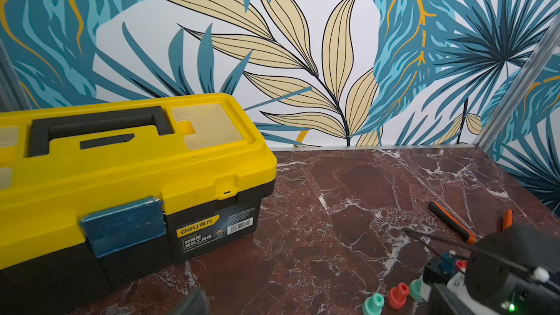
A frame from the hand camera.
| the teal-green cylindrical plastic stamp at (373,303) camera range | 36.9 centimeters. |
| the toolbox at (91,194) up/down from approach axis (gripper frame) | Down by 5.6 centimeters. |
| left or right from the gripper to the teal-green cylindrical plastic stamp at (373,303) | Right. |
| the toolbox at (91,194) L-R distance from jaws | Left by 21.2 centimeters. |
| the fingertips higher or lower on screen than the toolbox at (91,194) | Lower. |
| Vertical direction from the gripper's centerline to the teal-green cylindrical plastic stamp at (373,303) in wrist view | Down. |
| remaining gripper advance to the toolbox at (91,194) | 13.6 centimeters. |
